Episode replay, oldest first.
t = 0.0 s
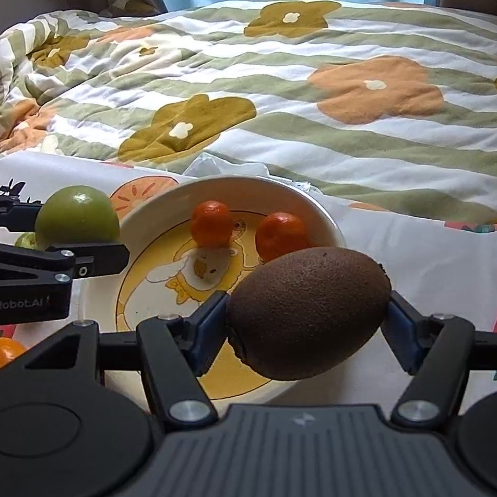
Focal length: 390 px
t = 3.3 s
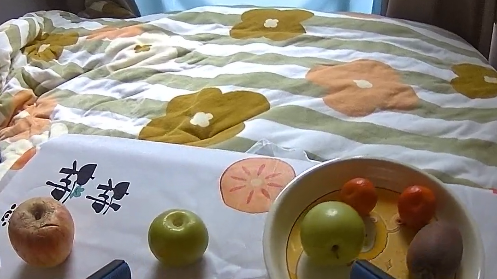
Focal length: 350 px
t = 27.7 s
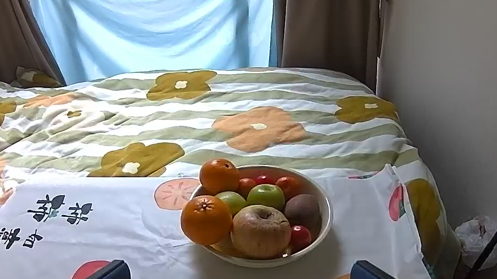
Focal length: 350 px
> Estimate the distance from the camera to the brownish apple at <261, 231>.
393 millimetres
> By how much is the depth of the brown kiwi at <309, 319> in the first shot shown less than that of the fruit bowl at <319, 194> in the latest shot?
379 millimetres
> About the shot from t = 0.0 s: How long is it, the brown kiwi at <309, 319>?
58 millimetres
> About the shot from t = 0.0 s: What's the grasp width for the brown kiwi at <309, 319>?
41 millimetres
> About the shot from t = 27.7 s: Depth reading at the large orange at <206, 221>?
401 millimetres
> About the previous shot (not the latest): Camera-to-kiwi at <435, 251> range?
249 millimetres
